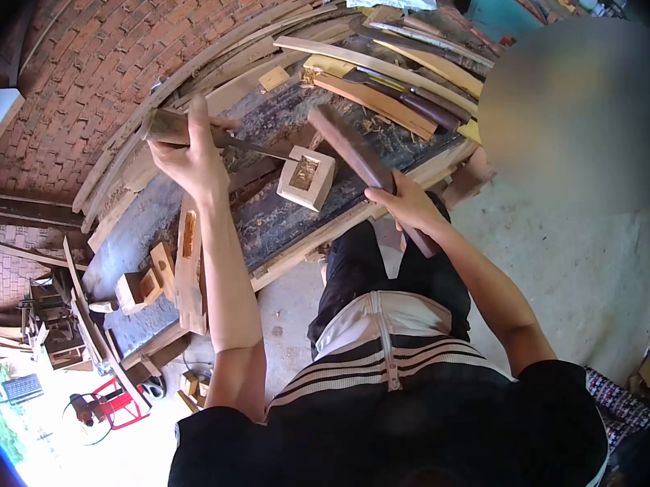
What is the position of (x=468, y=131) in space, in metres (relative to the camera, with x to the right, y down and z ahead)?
(0.304, -0.239, 0.428)

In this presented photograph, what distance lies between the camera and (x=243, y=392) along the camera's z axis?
0.776ft

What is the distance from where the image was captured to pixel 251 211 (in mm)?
522

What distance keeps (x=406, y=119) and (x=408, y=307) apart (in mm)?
366

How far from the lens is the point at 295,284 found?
118.2 cm

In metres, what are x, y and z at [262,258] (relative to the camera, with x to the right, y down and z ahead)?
(-0.133, 0.032, 0.523)

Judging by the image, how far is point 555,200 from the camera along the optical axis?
3.090 ft

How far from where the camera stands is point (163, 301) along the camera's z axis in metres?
0.57

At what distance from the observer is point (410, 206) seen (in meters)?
0.35

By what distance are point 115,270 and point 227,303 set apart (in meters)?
0.67

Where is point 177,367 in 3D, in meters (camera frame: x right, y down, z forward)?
(-0.984, 0.822, 1.300)

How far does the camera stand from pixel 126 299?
52.6cm

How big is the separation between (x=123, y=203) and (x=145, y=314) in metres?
0.66

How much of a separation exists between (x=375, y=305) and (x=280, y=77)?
557mm

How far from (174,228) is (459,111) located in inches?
29.60

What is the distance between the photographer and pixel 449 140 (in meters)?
0.45

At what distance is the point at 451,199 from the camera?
3.358ft
